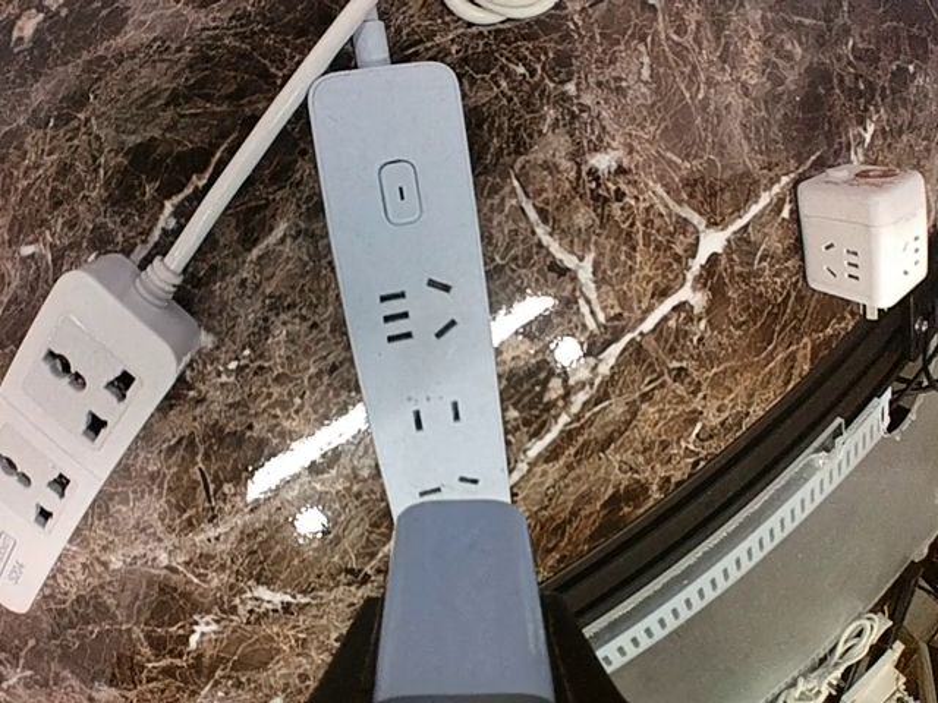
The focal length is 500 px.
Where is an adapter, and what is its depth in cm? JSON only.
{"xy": [389, 125], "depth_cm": 13.0}
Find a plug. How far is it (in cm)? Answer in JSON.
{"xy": [103, 352], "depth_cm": 12.4}
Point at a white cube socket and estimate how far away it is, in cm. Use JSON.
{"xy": [865, 213], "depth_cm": 16.6}
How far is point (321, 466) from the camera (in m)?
0.187
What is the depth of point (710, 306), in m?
0.213
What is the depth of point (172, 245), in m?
0.148
